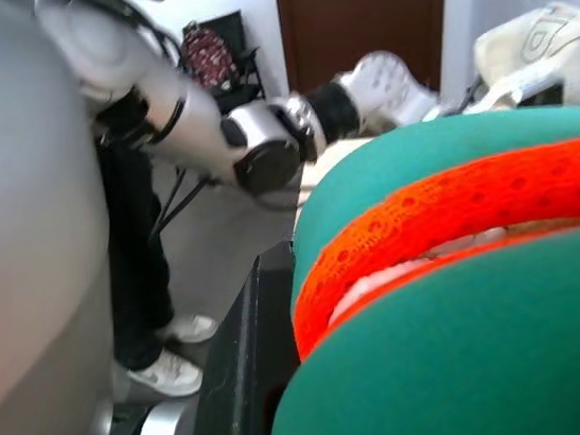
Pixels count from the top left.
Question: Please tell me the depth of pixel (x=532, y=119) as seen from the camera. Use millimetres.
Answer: 63

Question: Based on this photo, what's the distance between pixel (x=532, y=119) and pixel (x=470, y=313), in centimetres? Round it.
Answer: 3

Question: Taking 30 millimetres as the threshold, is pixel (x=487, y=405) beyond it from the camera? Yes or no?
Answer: yes

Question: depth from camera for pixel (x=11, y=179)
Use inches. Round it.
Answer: 7

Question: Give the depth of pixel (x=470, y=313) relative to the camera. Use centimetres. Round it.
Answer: 6

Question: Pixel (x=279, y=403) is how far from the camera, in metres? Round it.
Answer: 0.06

